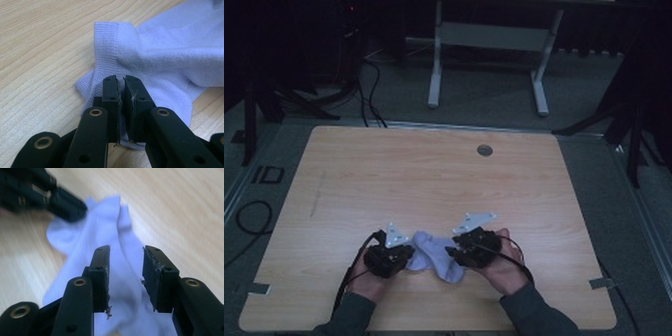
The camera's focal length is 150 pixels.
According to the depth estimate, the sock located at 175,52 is 9.6 cm from the camera.
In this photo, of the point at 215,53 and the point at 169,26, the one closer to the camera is the point at 215,53.
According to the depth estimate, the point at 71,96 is 11.4 cm from the camera.
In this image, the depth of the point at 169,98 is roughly 9.7 cm.
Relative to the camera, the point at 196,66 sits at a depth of 9.7 cm.
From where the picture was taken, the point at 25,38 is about 13.4 cm away.
